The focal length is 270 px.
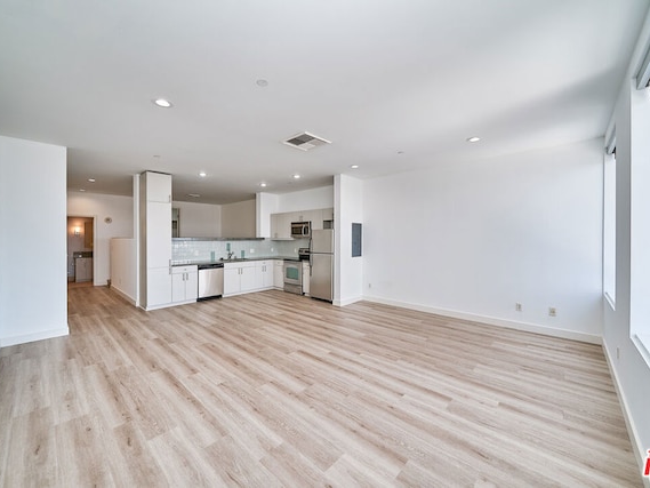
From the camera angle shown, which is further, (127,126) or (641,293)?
(127,126)

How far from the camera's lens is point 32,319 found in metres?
3.70

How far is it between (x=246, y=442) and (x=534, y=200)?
4.45 meters

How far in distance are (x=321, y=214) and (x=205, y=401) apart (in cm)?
466

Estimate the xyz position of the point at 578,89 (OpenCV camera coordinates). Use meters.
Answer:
(2.18, -1.32, 2.25)

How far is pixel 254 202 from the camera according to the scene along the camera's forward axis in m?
8.58

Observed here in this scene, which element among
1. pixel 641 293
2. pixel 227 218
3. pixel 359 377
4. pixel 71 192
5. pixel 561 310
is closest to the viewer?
pixel 641 293

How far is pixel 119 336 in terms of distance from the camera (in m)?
3.77

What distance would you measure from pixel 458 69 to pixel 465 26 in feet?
1.43

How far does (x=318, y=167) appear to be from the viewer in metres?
4.78

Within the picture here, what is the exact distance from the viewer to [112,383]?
2.57 m

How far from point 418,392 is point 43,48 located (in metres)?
3.77

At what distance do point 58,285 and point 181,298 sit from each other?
6.40 ft

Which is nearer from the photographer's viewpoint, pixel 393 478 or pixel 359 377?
pixel 393 478

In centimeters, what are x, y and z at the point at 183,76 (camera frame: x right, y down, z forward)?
(-109, -129, 211)

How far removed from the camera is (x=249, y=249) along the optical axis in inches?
297

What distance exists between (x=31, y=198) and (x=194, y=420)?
3837mm

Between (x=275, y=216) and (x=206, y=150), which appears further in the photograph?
(x=275, y=216)

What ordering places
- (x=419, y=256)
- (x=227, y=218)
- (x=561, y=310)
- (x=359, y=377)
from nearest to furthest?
(x=359, y=377)
(x=561, y=310)
(x=419, y=256)
(x=227, y=218)

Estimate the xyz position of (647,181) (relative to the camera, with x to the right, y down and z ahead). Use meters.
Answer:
(2.28, -0.44, 1.84)

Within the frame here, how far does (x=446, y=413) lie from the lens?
207 centimetres

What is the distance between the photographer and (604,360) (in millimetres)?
2872

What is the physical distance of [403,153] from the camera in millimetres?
3994
